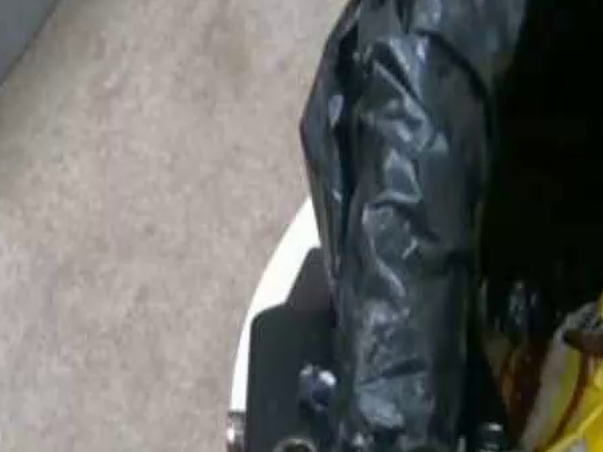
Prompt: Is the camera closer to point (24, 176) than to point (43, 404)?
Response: no

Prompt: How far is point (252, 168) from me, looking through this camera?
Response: about 54.4 centimeters

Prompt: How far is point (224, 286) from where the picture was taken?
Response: about 48.8 centimeters

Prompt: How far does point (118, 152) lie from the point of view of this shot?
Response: about 56.7 centimeters

